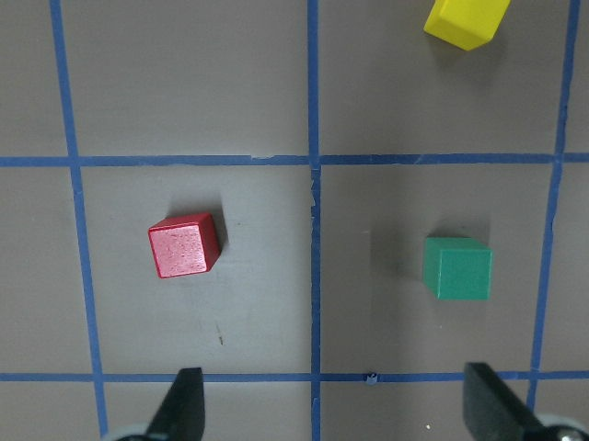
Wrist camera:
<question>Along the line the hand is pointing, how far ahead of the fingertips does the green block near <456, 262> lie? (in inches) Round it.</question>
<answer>roughly 9 in</answer>
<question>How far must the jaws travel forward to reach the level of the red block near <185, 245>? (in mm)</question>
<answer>roughly 230 mm</answer>
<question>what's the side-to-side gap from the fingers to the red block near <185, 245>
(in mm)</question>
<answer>116 mm left</answer>
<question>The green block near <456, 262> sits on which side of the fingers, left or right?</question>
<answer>right</answer>
